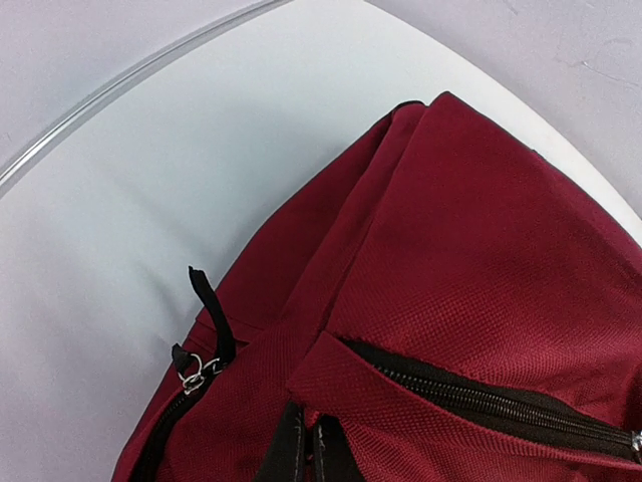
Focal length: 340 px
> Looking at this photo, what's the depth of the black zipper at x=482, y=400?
0.106 meters
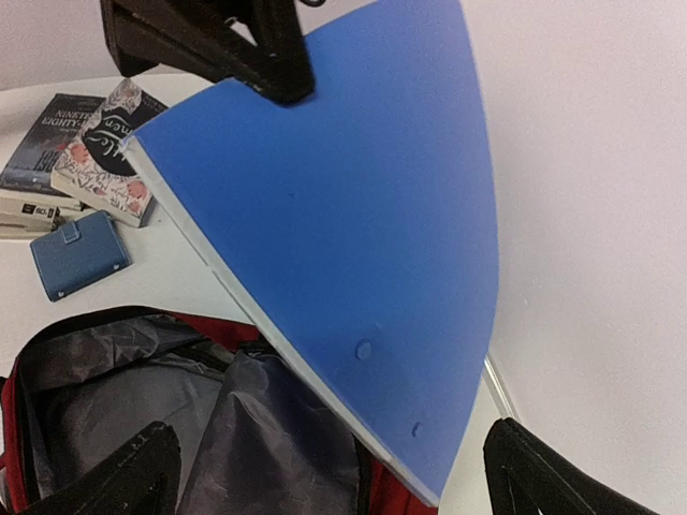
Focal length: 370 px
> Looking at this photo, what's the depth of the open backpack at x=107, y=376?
0.303 meters
